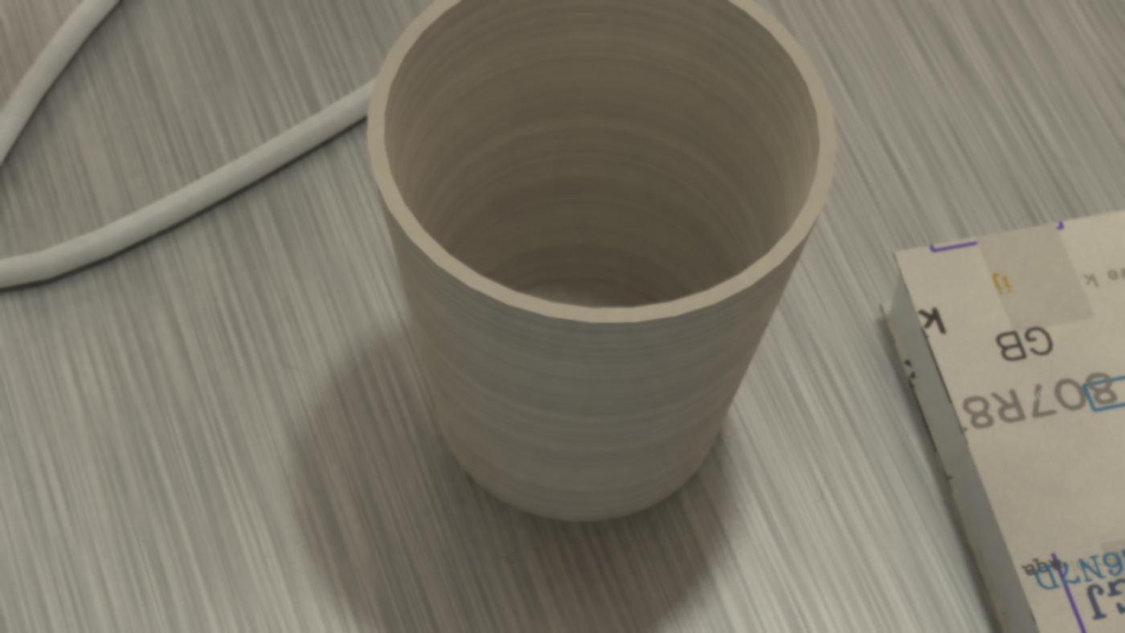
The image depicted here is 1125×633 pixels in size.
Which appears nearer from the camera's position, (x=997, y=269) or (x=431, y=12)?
(x=431, y=12)

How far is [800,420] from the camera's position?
1.793 ft

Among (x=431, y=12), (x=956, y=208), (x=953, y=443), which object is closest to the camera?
(x=431, y=12)

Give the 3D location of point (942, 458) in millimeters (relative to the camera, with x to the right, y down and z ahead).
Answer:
(77, 29, 542)

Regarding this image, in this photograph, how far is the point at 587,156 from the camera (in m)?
0.53

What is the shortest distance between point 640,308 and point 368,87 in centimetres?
15.1

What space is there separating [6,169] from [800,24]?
7.13 inches

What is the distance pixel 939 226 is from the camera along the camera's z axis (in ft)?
1.89

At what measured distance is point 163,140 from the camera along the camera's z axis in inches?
22.84

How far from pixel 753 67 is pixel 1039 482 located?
3.93 inches

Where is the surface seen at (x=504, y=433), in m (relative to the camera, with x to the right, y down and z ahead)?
(-0.011, 0.022, 0.502)

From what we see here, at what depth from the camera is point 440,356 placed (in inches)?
19.41

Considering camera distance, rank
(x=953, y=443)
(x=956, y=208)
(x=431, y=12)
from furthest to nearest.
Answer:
(x=956, y=208), (x=953, y=443), (x=431, y=12)

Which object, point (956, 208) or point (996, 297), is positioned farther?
point (956, 208)

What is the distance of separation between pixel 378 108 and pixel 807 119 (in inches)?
3.06

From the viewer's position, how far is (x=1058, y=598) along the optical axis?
1.652 feet

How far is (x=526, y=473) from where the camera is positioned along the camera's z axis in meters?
0.51

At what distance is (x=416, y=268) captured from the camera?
1.532 feet

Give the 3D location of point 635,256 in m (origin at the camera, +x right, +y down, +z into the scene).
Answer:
(0.015, -0.012, 0.550)

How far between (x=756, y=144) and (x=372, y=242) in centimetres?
10.1

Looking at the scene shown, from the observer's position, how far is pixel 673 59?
50.8 centimetres

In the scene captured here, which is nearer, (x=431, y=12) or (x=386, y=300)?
(x=431, y=12)

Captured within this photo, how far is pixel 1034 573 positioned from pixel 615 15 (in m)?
0.13
